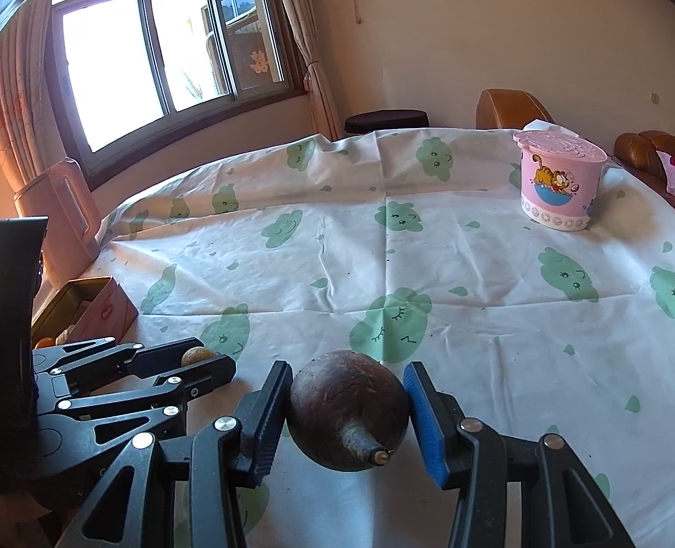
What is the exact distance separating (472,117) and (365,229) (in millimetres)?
2235

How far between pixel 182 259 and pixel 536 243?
0.364 m

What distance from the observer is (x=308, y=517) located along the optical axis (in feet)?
0.308

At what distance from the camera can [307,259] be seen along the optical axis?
0.819 feet

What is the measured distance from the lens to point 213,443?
0.063 m

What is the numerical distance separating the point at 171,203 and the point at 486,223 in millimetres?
436

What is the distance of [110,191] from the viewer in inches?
36.95

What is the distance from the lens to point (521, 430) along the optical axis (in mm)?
105

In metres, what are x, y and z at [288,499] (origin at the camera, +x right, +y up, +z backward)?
(-0.024, -0.103, -0.103)

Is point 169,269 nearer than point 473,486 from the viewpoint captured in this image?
No

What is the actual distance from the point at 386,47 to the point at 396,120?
0.799 metres

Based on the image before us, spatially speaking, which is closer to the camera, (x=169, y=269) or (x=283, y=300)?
(x=283, y=300)

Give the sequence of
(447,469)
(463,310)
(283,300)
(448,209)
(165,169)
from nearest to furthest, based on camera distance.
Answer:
(447,469)
(463,310)
(283,300)
(448,209)
(165,169)

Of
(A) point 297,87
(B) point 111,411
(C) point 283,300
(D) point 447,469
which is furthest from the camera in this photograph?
(A) point 297,87

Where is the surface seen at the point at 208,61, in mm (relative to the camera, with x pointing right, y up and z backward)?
(-794, 1324, -1301)

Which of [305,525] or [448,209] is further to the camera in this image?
[448,209]

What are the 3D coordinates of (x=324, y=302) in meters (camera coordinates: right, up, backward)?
(-0.009, -0.020, -0.203)

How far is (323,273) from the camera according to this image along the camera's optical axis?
230 millimetres

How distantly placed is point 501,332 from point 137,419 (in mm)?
194

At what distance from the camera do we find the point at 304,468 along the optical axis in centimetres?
11.4

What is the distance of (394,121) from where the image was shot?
1694 millimetres

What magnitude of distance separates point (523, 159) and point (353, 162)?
0.194 m

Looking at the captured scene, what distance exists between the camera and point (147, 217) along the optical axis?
40.7cm
